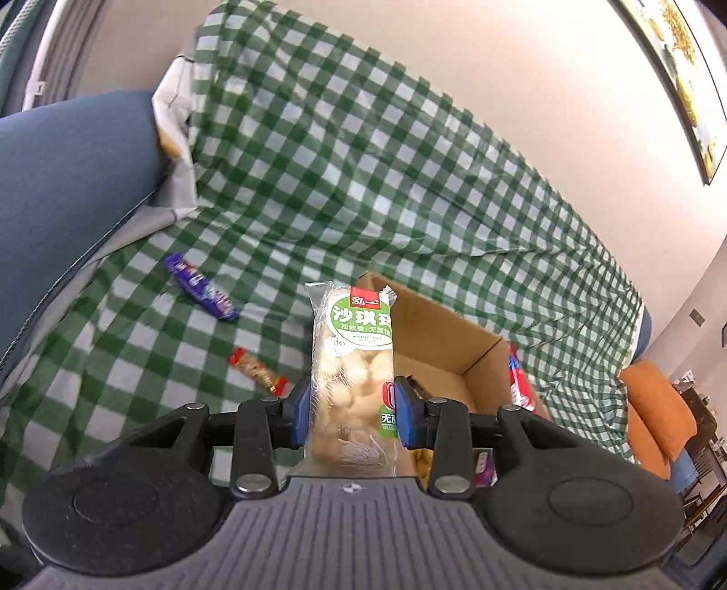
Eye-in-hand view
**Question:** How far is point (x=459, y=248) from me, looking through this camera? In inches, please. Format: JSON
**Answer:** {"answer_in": 27.6}

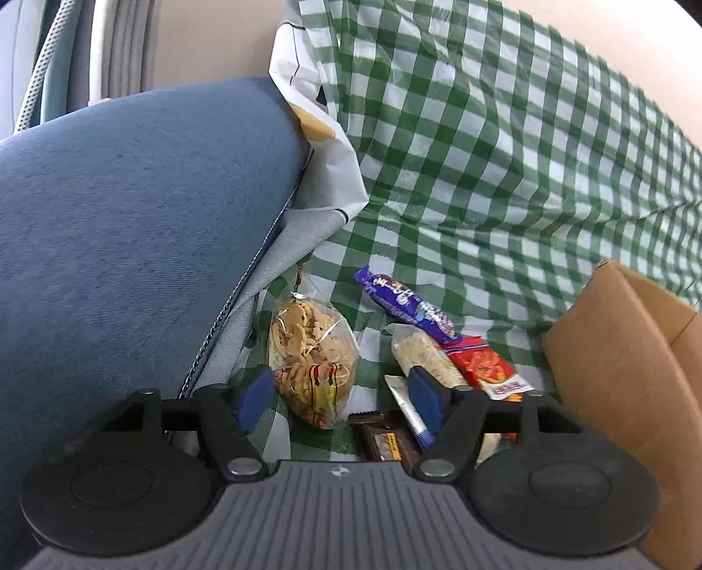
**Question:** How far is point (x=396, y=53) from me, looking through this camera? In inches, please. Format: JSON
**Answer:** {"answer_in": 14.1}

